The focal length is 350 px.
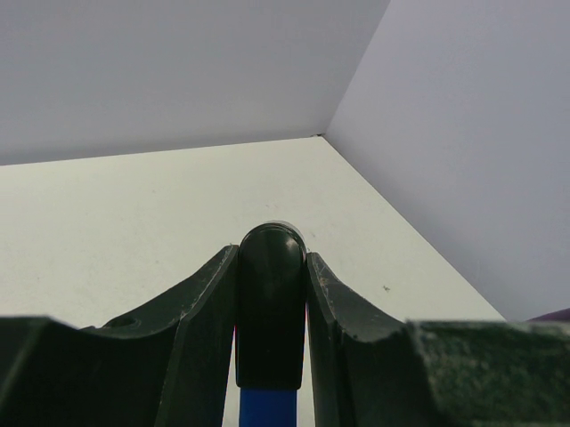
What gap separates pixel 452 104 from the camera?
627 millimetres

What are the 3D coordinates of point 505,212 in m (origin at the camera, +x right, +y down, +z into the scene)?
(0.385, -0.009, 0.600)

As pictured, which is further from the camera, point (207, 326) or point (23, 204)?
point (23, 204)

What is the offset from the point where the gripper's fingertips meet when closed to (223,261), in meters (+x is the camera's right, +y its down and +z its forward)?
(-0.016, -0.002, -0.027)

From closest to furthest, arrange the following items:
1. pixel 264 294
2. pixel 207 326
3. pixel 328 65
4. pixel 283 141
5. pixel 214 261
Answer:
pixel 207 326 < pixel 264 294 < pixel 214 261 < pixel 328 65 < pixel 283 141

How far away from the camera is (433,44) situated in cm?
63.0

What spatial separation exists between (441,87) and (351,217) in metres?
0.290

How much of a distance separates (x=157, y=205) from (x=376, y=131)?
488mm

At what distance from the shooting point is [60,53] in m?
0.421

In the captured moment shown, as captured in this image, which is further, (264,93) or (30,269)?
(264,93)

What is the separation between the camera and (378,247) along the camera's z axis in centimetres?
61.2

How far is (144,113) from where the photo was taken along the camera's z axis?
0.547 meters

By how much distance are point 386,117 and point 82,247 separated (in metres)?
0.608

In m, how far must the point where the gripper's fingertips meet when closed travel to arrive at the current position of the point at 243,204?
0.430

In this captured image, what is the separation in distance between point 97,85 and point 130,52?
65 mm

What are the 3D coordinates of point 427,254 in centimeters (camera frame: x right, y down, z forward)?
(26.9, 6.9, 64.8)

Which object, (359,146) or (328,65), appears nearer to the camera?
(328,65)

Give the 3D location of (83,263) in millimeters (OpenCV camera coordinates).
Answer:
(-233, 54, 406)

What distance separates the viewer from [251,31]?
549 millimetres

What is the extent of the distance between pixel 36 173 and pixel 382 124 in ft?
2.056

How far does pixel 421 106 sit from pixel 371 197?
19.9 centimetres

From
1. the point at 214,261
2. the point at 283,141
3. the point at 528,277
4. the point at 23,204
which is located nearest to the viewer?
the point at 214,261

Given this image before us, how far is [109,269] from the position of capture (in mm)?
412

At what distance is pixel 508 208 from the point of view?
1.954 ft

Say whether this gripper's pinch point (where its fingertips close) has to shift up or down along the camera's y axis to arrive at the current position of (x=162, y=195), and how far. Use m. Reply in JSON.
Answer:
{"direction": "up", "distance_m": 0.051}

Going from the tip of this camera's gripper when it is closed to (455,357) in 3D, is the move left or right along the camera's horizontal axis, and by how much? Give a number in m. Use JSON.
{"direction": "right", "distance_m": 0.021}

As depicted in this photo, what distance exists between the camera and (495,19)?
55.1cm
